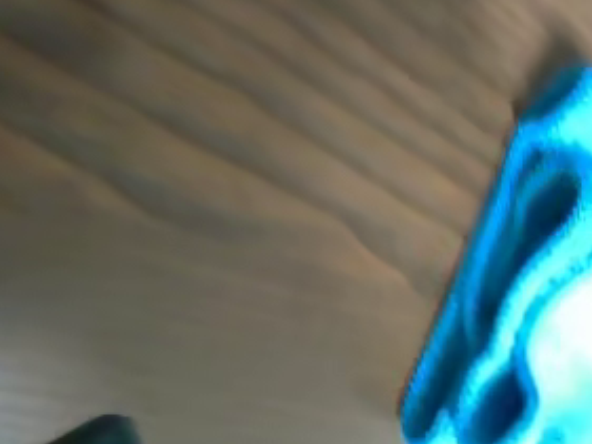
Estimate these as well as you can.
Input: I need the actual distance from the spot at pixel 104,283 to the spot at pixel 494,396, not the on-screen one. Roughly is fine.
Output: About 12 centimetres.
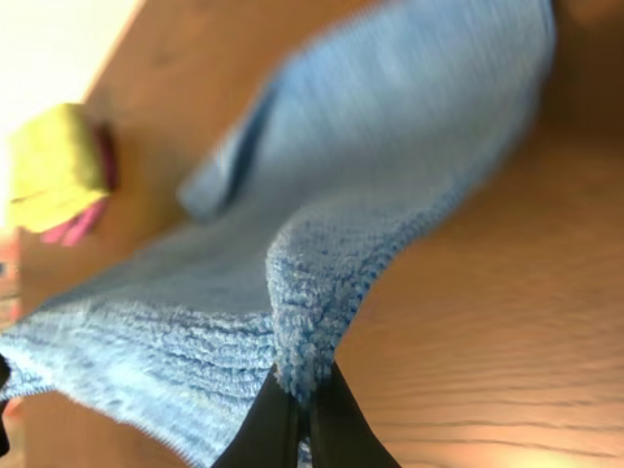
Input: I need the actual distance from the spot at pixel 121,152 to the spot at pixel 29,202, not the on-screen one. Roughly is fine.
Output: About 14 centimetres.
